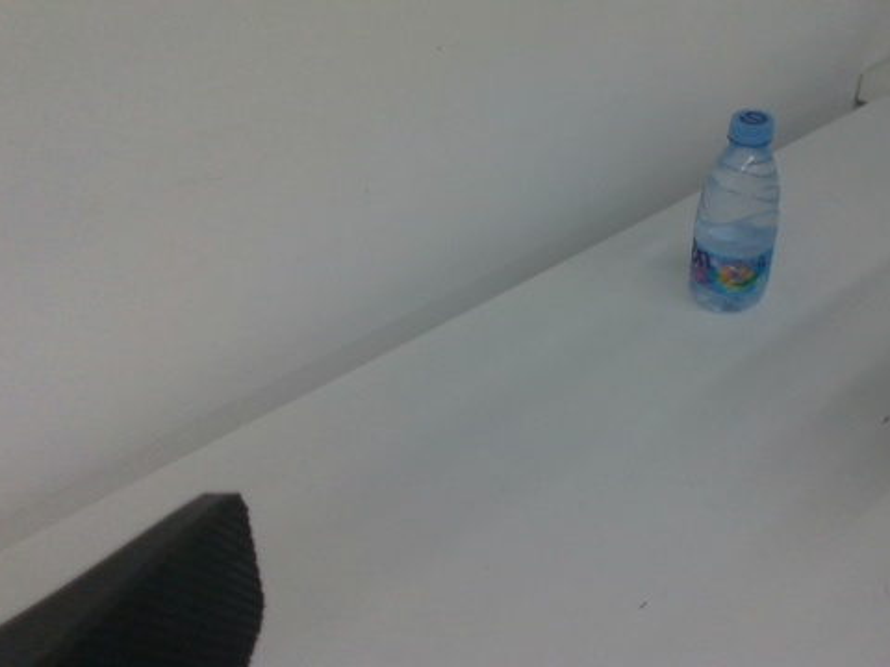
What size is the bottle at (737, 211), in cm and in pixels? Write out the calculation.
Physical size ≈ 16.7 cm
Opposite edges: (723, 311), (752, 110)
Size in pixels = √((752 - 723)² + (311 - 110)²) = 203 px
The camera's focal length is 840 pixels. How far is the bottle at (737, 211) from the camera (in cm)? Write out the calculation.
Depth = focal length · physical size / size in pixels = 840 · 16.7 / 203 = 69.1 cm
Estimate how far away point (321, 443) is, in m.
0.627
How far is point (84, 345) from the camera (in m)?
0.574
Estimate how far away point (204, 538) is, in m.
0.103
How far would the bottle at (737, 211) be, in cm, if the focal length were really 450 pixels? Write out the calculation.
Depth = focal length · physical size / size in pixels = 450 · 16.7 / 203 = 37.0 cm
